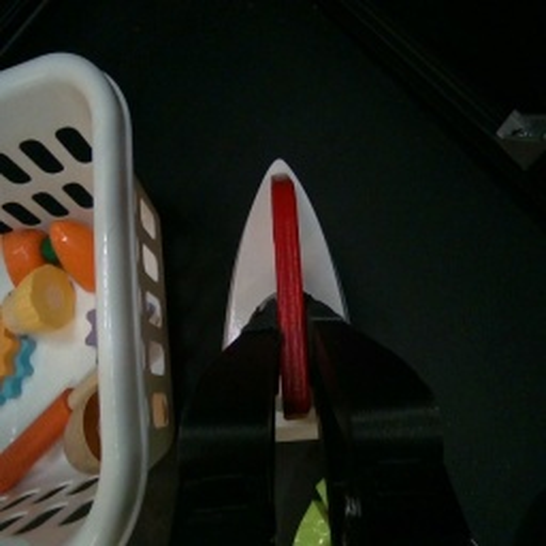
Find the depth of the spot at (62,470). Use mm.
Approximately 212 millimeters.
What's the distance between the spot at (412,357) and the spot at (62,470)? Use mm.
Somewhere around 227 millimeters.
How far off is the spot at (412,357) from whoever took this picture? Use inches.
Estimated at 8.1 inches.
